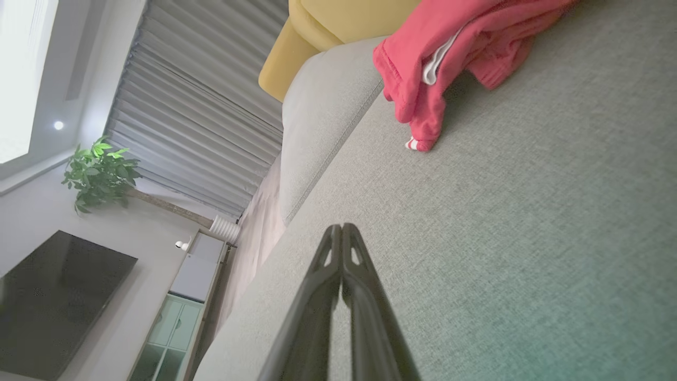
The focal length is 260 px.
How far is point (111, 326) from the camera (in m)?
2.011
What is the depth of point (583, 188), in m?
0.116
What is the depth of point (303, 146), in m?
0.710
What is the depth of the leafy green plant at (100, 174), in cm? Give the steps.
True span ≈ 78.8 cm
Endpoints: (84, 212), (113, 148)
Span in the image = √((113 - 84)² + (212 - 148)²) = 70 px
Distance = focal length · true span / span in the image = 260 · 78.8 / 70 = 292.7 cm
